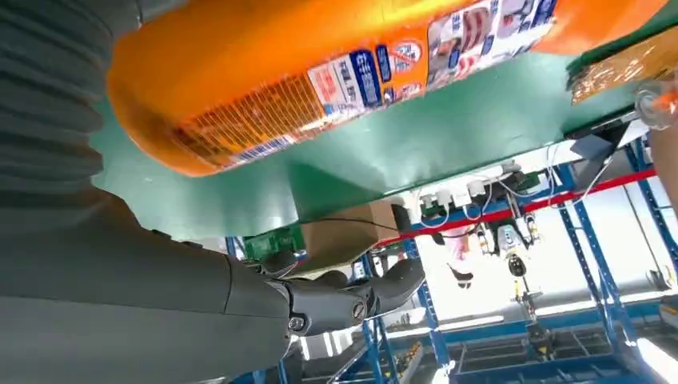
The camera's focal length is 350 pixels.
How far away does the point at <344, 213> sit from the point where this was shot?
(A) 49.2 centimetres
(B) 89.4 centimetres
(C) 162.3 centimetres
B
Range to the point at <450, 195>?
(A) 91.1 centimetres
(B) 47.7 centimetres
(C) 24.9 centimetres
A
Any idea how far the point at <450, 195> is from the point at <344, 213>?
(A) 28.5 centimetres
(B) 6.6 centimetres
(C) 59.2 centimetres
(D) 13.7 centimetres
A
